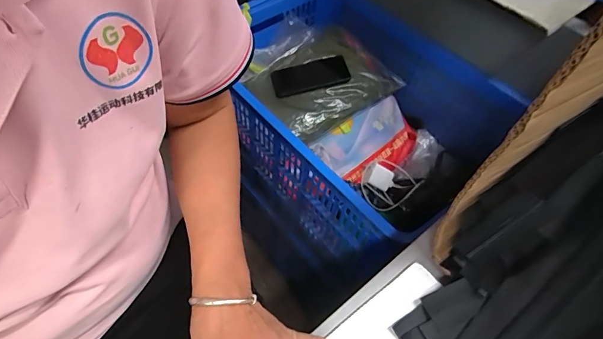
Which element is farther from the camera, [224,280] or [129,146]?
[224,280]

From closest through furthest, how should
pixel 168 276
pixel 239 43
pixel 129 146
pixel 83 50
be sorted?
pixel 83 50
pixel 129 146
pixel 239 43
pixel 168 276

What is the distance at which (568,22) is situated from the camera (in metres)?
0.67

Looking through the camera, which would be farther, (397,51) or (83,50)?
(397,51)

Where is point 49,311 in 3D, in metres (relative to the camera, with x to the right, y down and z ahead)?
(-0.219, 0.124, 0.301)

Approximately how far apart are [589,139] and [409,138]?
62.4 cm

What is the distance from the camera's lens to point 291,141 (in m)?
0.65

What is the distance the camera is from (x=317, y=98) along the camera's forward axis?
33.59 inches

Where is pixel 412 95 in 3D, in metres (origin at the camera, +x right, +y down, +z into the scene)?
(0.249, -0.168, 0.918)

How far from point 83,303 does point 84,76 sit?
0.21 meters

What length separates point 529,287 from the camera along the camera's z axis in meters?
0.32

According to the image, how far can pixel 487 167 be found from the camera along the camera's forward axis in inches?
11.53

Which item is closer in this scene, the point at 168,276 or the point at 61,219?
the point at 61,219

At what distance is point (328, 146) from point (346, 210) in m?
0.24

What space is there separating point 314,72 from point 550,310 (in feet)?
3.13

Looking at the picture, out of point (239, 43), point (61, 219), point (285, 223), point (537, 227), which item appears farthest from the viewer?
point (285, 223)

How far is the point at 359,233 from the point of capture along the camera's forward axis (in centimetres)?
65.6

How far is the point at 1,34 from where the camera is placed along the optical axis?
0.537 ft

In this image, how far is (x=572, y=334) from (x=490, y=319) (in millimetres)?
53

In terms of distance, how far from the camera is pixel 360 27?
0.95 metres

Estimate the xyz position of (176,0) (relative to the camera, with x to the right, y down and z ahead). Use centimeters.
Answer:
(-8.6, -11.4, 25.7)

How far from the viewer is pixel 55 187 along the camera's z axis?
225mm

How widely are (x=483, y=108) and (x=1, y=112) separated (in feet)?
2.67
